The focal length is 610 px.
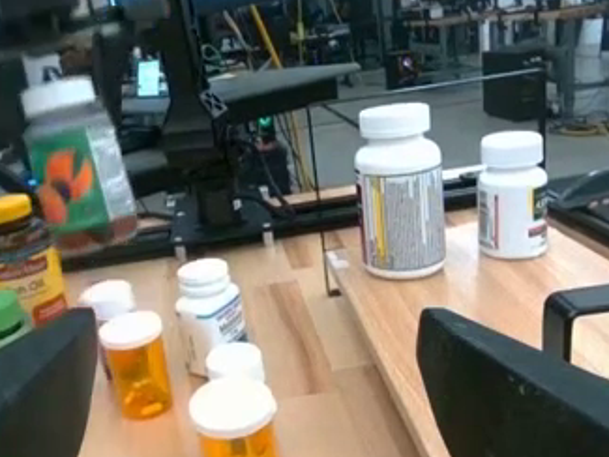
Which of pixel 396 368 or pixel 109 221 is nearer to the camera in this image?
pixel 396 368

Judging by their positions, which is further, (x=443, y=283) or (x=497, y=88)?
(x=497, y=88)

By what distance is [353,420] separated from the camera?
0.406 metres

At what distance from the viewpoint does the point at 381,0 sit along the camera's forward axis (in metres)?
4.373

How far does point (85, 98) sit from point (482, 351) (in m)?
0.370

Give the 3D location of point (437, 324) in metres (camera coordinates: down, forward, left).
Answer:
(0.016, 0.105, -0.021)

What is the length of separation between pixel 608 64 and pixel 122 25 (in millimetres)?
4264

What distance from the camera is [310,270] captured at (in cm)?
64.5

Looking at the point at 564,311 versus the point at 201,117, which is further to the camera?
the point at 201,117

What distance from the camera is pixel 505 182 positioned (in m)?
0.489

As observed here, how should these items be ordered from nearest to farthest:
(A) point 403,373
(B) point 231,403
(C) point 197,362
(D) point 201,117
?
1. (B) point 231,403
2. (A) point 403,373
3. (C) point 197,362
4. (D) point 201,117

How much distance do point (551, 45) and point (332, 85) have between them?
135.52 inches

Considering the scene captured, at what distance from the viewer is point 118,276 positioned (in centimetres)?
69.0

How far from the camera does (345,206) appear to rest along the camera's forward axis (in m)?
0.803

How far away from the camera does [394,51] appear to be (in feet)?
14.656

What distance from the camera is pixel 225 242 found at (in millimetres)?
732

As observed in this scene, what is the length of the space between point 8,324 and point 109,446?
0.110m

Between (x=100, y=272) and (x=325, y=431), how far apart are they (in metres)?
0.408

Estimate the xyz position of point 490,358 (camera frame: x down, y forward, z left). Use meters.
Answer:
(0.018, 0.089, -0.025)

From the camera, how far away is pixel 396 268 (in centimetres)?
48.6

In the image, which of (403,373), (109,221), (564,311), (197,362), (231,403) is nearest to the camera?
(564,311)

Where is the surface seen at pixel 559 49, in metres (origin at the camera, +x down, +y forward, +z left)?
(-1.117, 4.060, -1.562)

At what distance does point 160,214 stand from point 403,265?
0.479 metres
